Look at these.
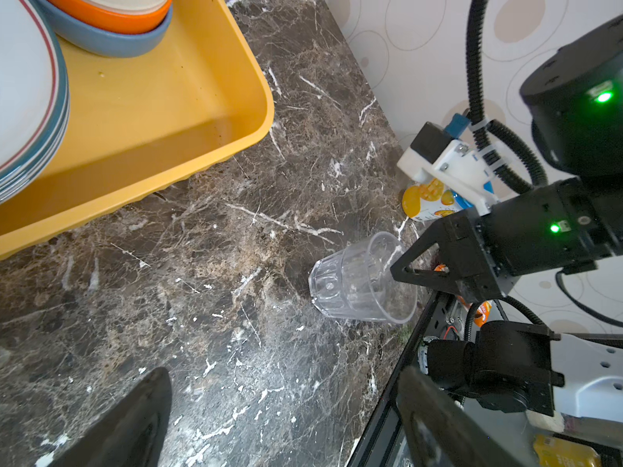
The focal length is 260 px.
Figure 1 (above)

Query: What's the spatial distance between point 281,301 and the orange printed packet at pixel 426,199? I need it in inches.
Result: 11.9 in
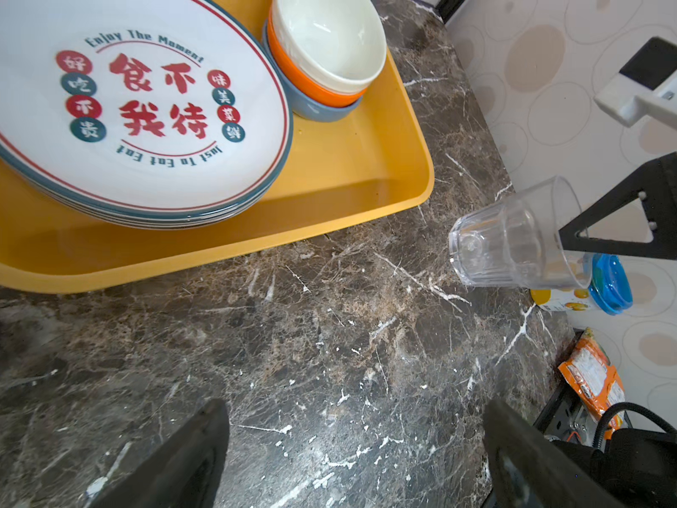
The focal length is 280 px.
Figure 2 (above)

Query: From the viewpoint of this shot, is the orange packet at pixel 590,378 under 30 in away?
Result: yes
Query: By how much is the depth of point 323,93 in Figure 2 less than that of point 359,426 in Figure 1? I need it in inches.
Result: 1.7 in
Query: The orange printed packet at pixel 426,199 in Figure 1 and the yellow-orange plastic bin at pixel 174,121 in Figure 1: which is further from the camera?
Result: the orange printed packet
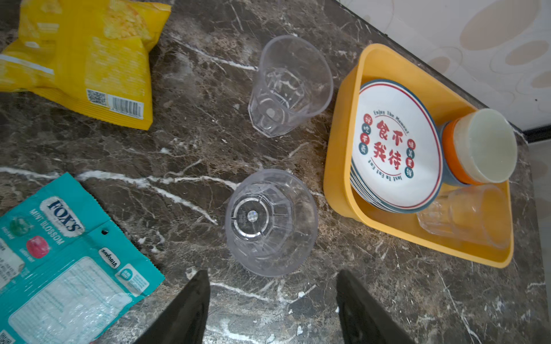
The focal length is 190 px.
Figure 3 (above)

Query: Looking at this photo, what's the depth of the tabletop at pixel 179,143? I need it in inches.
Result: 9.1 in
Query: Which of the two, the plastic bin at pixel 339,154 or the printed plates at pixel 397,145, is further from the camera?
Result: the printed plates
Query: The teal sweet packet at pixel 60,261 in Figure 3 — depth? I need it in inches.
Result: 6.4 in
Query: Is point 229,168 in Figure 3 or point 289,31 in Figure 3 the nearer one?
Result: point 229,168 in Figure 3
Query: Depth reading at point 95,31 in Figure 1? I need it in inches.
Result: 7.2 in
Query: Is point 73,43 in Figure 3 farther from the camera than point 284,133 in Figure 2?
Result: no
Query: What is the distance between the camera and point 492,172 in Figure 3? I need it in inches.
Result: 12.8 in
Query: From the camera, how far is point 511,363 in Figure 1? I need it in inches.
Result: 12.2 in
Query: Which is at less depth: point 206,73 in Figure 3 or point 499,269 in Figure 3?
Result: point 206,73 in Figure 3
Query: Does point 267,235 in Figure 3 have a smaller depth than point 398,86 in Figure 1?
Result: yes
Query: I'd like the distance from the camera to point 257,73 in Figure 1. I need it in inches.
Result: 9.7 in
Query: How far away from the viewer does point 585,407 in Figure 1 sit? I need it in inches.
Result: 11.0 in
